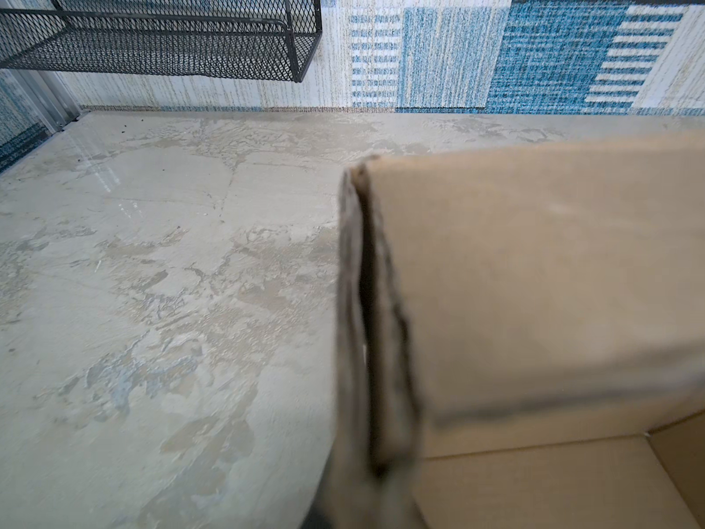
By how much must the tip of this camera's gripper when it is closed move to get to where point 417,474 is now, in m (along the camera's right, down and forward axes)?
(0.028, 0.045, 0.046)

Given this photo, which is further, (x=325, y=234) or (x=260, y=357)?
(x=325, y=234)

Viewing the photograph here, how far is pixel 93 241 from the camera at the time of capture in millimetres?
265

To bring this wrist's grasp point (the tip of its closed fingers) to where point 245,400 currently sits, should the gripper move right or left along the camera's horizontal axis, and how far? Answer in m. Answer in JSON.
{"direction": "left", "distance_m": 0.065}

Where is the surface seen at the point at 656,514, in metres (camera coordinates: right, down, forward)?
(0.141, 0.108, 0.135)

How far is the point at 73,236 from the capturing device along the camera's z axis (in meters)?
0.270

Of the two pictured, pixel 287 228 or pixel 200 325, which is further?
pixel 287 228

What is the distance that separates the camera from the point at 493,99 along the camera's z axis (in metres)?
0.417

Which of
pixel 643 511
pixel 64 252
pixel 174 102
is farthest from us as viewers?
pixel 174 102

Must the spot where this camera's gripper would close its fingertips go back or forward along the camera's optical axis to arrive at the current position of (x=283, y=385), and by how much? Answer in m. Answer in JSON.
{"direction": "forward", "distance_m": 0.087}

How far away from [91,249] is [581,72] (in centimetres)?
59.9

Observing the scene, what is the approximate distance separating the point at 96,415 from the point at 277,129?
0.322 metres

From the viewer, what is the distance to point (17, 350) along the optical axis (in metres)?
0.204

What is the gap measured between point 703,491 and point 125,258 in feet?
1.248

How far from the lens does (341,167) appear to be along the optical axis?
323mm

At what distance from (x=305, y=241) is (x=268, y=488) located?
0.527 feet

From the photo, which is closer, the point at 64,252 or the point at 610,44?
the point at 64,252

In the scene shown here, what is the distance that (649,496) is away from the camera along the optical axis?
0.139m

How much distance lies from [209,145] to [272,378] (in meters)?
0.293

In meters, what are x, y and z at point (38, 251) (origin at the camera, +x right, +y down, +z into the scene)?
(-0.266, -0.011, 0.260)

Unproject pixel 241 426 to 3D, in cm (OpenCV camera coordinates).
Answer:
(-6.2, 8.4, 17.0)

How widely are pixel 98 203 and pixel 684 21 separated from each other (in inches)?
27.41

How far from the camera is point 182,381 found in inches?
7.36

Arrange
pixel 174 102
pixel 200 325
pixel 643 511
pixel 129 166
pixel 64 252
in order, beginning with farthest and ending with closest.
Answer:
pixel 174 102, pixel 129 166, pixel 64 252, pixel 200 325, pixel 643 511

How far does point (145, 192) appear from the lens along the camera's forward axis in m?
0.306

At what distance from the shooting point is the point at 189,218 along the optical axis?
0.279 metres

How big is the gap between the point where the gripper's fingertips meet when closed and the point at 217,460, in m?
0.109
